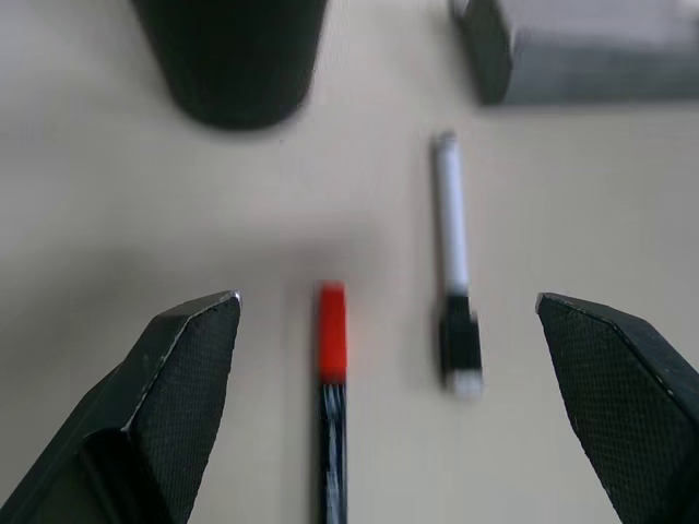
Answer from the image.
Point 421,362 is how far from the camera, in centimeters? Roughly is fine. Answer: 16 centimeters
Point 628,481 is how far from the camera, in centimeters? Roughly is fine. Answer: 7 centimeters
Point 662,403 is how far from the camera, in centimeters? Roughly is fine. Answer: 6 centimeters
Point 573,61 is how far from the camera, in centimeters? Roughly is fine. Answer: 19 centimeters
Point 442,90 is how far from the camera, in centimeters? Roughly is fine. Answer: 20 centimeters
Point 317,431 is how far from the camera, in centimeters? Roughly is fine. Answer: 15 centimeters
